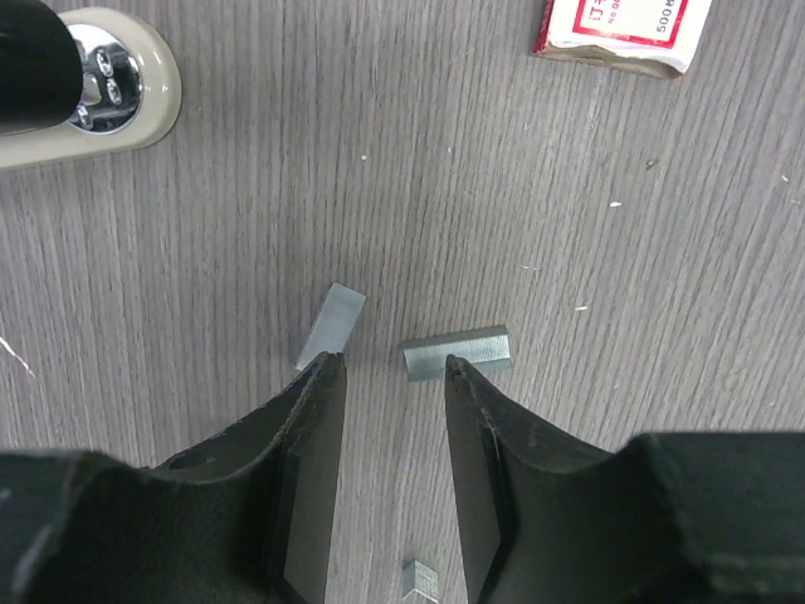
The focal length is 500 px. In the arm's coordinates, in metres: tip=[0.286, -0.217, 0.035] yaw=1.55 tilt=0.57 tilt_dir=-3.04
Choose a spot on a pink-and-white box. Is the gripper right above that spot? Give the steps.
Pink-and-white box: pixel (644, 37)
Where the gripper would land: (397, 339)
Error right in the picture ≈ 0.064 m
Error up in the picture ≈ 0.090 m
Picture right, in the arm's axes = (cos(yaw), sin(yaw)) = (cos(1.55), sin(1.55)) = (0.021, 1.000)
Picture up, in the arm's axes = (-sin(yaw), cos(yaw)) = (-1.000, 0.021)
Move = error right · picture right + error up · picture up = 0.064 · (0.021, 1.000) + 0.090 · (-1.000, 0.021) = (-0.089, 0.066) m
Goal = tip + move = (0.286, -0.217) + (-0.089, 0.066) = (0.197, -0.151) m
Distance to move = √((-0.089)² + 0.066²) = 0.111 m
Lined up (within 0.02 m)? 0.111 ≥ 0.02, so no
